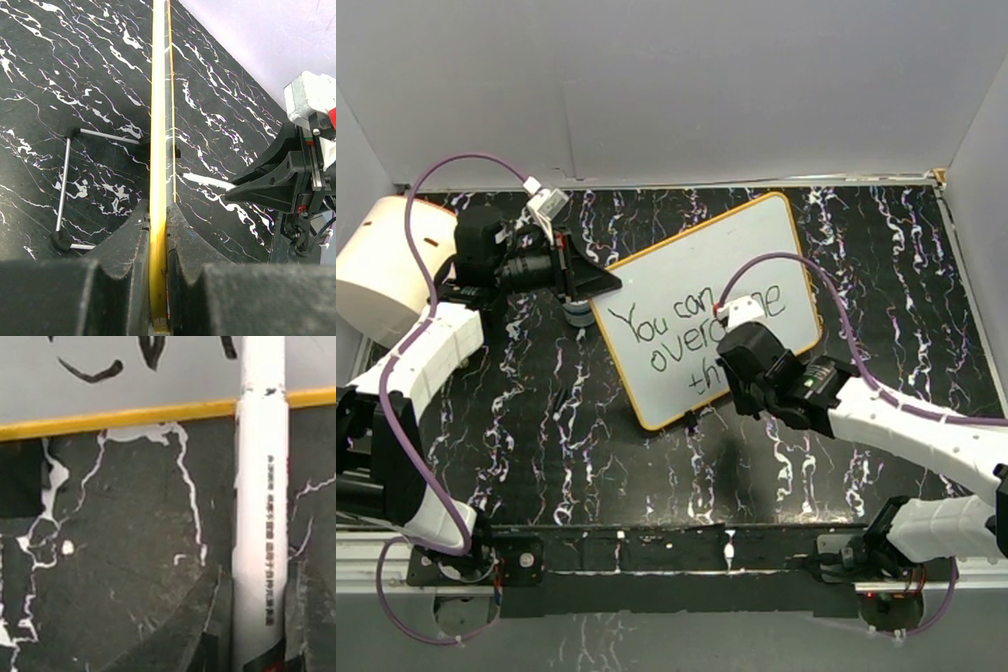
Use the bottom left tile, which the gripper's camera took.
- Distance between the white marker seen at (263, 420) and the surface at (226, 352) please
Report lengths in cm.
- 5.0 centimeters
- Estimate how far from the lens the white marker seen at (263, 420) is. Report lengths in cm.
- 13.9 centimeters
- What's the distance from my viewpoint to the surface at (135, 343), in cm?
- 18.1 centimeters
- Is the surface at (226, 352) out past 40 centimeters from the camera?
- No
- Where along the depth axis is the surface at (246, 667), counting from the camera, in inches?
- 5.0 inches
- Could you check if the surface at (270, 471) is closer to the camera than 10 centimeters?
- No
